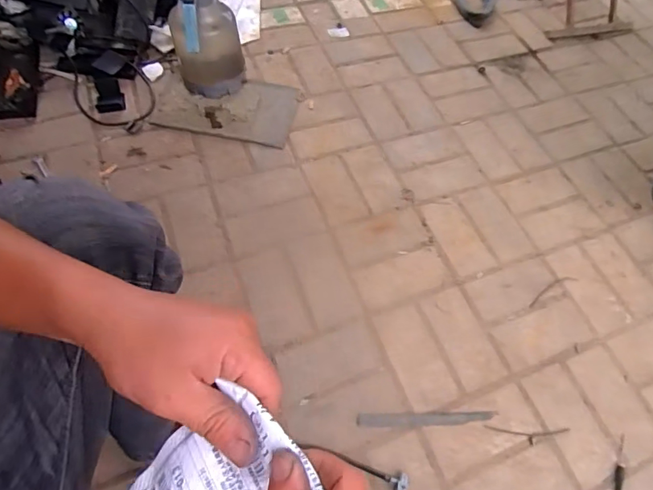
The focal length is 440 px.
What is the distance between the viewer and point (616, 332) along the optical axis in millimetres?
793

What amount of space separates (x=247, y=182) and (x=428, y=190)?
0.40 meters

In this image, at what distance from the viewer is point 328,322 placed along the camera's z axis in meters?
0.83

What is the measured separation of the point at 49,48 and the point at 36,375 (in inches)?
40.59

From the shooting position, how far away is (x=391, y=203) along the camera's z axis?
949 millimetres

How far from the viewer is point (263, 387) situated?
255mm

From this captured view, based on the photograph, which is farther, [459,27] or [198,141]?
[459,27]

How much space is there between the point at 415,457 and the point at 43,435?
1.715 ft

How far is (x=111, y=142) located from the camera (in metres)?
1.03

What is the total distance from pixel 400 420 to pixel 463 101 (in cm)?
81.5

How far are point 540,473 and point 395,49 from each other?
107.3cm

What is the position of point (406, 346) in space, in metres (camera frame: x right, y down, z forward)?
(0.148, 0.182, 0.792)

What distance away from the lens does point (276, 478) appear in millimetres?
230

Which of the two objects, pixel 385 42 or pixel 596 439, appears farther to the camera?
pixel 385 42

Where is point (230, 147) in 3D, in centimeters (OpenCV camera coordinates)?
(-21.1, -22.1, 102.5)

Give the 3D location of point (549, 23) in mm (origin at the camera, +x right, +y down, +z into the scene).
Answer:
(677, -673, 1278)

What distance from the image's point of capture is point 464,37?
4.116 feet

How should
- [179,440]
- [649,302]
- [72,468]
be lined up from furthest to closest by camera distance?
[649,302] > [72,468] > [179,440]

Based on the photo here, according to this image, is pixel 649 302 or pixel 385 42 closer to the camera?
pixel 649 302

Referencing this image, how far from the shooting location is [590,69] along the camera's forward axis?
1192 mm

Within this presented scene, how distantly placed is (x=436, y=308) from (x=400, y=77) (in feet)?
2.20

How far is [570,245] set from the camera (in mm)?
897

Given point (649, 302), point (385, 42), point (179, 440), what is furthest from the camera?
point (385, 42)
